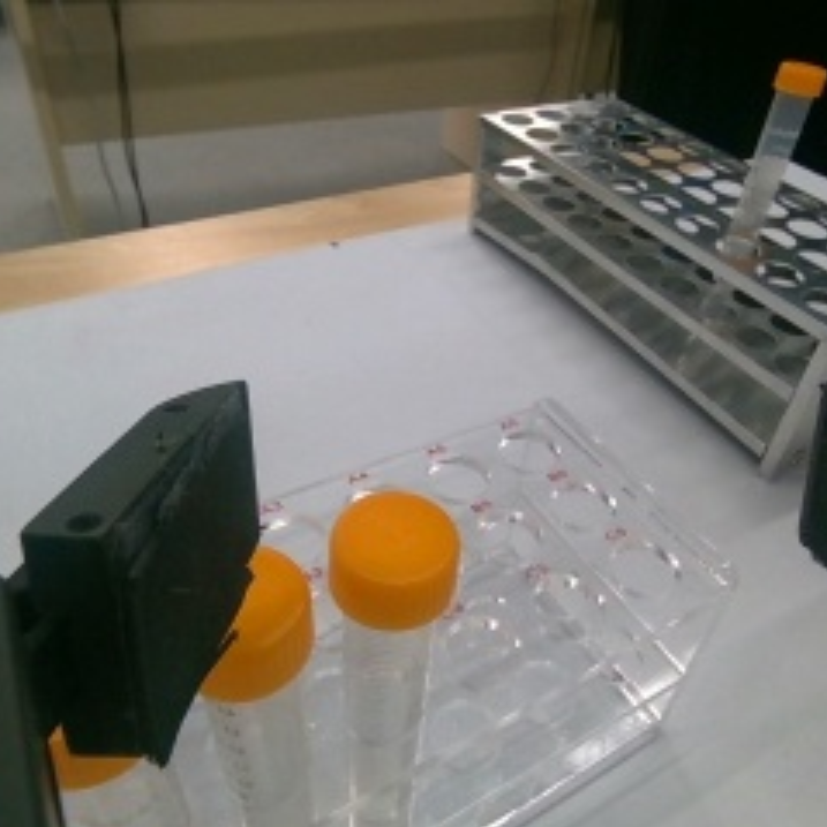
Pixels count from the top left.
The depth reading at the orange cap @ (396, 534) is 5 in.
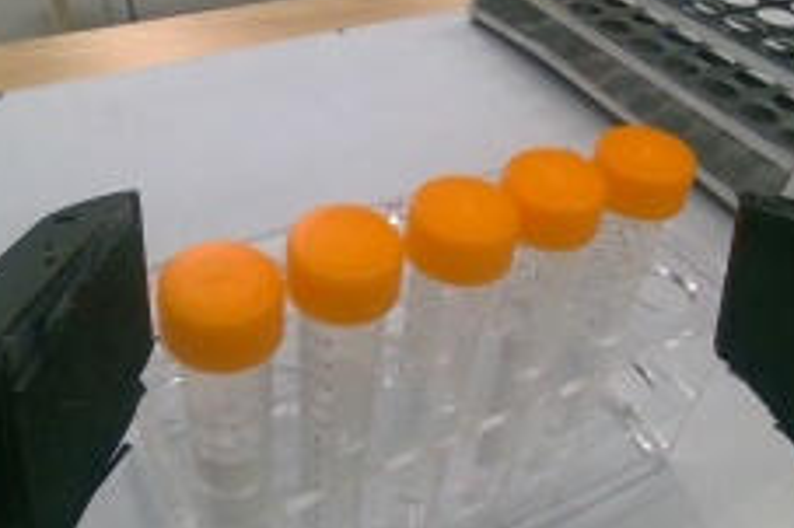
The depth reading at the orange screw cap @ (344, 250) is 5 in.
